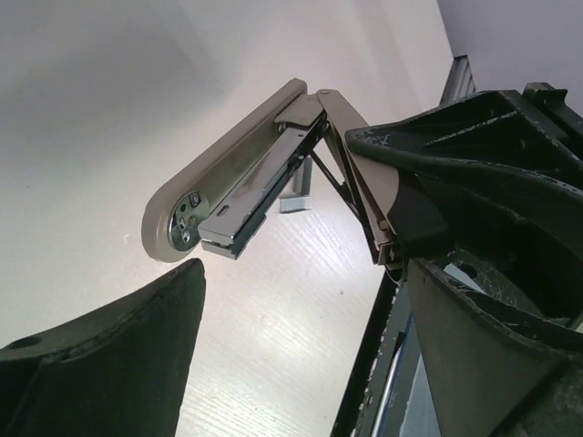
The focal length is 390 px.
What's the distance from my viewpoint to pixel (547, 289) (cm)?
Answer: 16.5
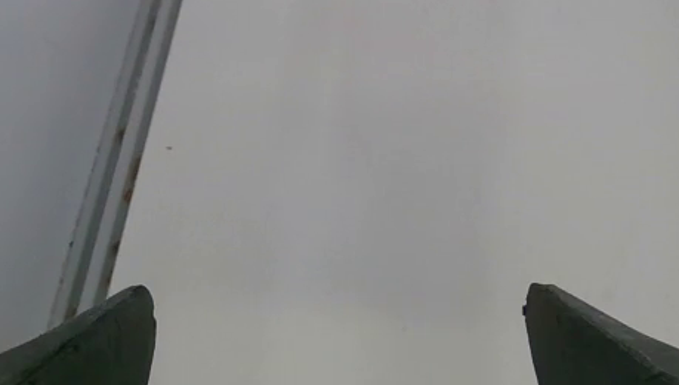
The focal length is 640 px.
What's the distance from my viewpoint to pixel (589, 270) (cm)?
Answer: 35.6
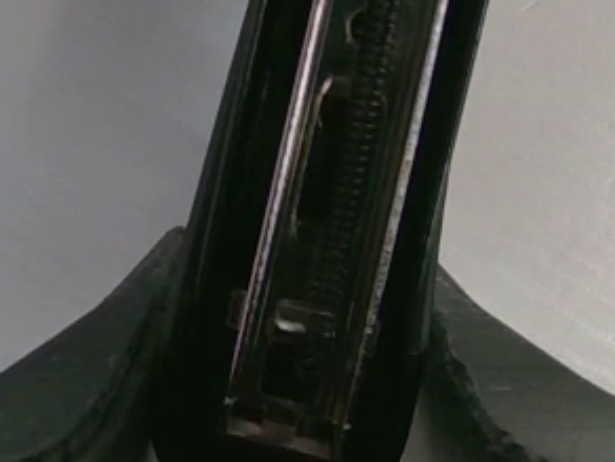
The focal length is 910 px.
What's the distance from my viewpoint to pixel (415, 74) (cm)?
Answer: 9.0
